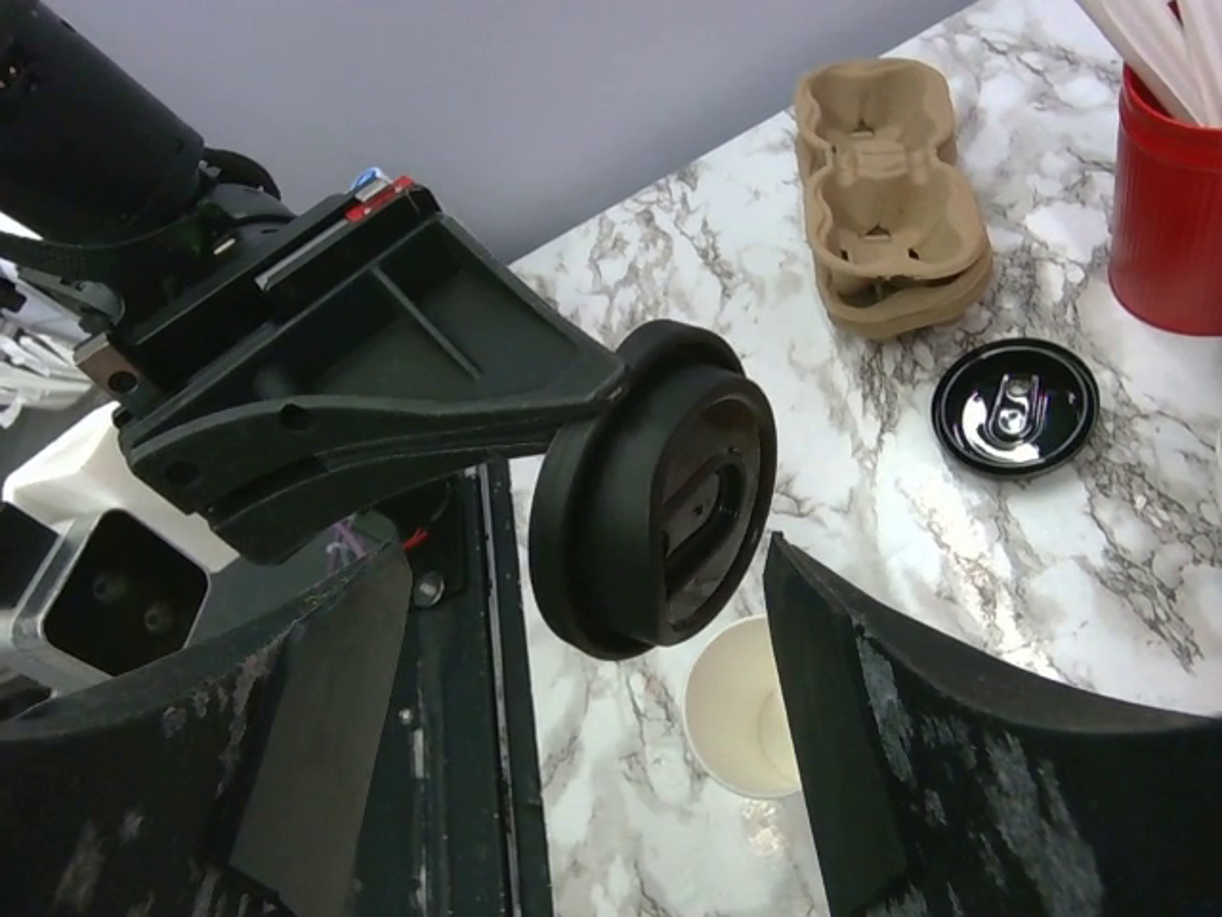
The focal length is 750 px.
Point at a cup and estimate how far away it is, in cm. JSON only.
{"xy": [736, 725], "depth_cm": 42.7}
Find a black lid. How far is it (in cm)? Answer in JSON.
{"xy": [1016, 402], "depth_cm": 45.7}
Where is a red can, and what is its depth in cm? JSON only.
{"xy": [1165, 268], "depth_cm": 40.7}
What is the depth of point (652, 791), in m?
0.466
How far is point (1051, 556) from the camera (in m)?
0.418
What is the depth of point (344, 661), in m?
0.114
